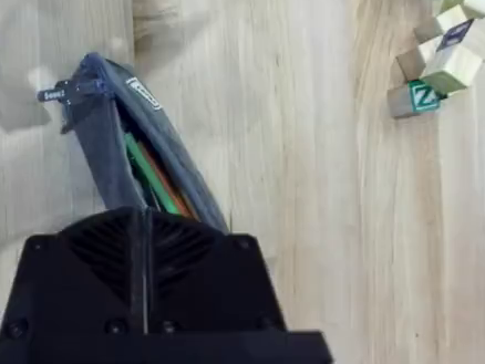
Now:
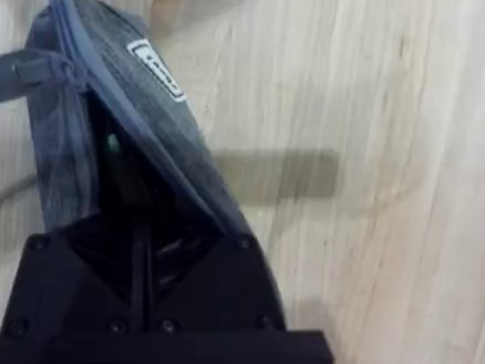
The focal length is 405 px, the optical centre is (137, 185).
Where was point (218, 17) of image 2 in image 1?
[173, 59]
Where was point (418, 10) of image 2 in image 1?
[280, 39]
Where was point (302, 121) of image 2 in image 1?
[233, 109]
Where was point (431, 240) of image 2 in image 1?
[320, 165]
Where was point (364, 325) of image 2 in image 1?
[296, 224]
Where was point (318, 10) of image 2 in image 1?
[227, 47]
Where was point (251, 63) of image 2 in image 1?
[197, 82]
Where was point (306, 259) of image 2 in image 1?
[253, 190]
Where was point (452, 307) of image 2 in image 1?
[342, 202]
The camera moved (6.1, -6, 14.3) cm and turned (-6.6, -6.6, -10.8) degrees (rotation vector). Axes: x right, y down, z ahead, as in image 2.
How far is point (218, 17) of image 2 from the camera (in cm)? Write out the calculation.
In image 1: (173, 59)
Lens distortion: small
Without the rotation = (173, 59) rotated by (6.6, 6.6, 10.8) degrees = (252, 17)
Disparity in x = 252 − 218 = 34 px
Pixels from centre = 252 − 137 = 115 px
Depth = (focal length × move right − pixels from centre × move ahead) ÷ disparity = (405 × 6.1 − 115 × 14.3) ÷ 34 = (2470.5 − 1644.5) ÷ 34 = 826 ÷ 34 = 24.3 cm
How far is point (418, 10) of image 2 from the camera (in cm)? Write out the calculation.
In image 1: (280, 39)
Lens distortion: small
Without the rotation = (280, 39) rotated by (6.6, 6.6, 10.8) degrees = (376, 12)
Disparity in x = 376 − 418 = -42 px
Pixels from centre = 376 − 137 = 239 px
Depth = (focal length × move right − pixels from centre × move ahead) ÷ disparity = (405 × 6.1 − 239 × 14.3) ÷ (-42) = (2470.5 − 3417.7) ÷ (-42) = -947.2 ÷ (-42) = 22.6 cm
